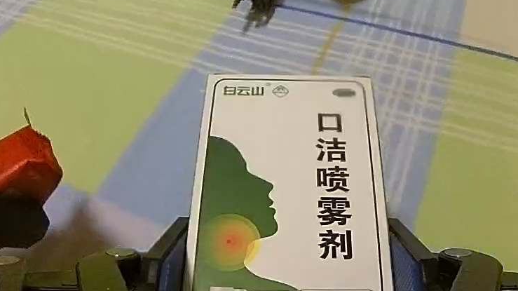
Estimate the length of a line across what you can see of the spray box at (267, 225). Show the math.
True size: about 4.8 cm
Edge pixels: (188, 223), (387, 229)
Size in pixels = sqrt((387 - 188)^2 + (229 - 223)^2) = 199 px
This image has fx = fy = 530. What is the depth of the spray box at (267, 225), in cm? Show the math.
Depth = focal length * true size / size in pixels = 530 * 4.8 / 199 = 12.8 cm
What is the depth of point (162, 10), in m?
0.34
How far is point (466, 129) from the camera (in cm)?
25.9
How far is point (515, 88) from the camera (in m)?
0.28
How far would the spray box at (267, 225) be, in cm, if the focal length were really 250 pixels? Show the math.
Depth = focal length * true size / size in pixels = 250 * 4.8 / 199 = 6.0 cm
